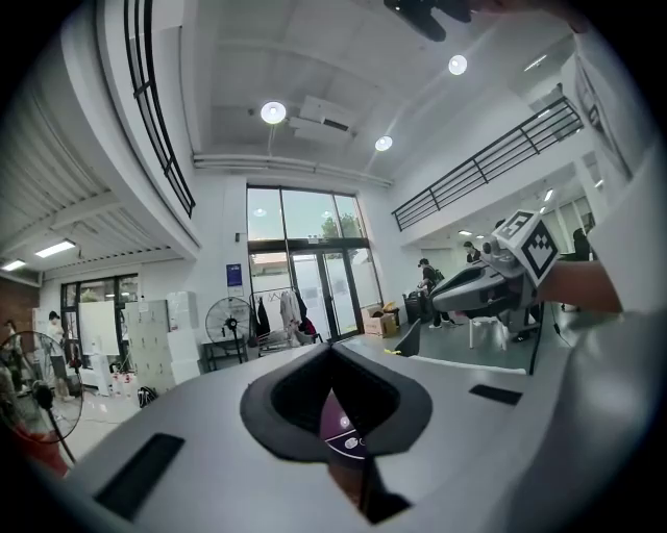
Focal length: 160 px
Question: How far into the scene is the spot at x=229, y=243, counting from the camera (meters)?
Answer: About 3.064 m from the camera.

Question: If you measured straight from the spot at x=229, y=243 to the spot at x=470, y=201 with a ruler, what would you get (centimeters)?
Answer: ~597.6 cm

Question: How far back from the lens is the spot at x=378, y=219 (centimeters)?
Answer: About 518.3 cm from the camera.

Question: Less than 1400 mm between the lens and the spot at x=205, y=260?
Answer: no

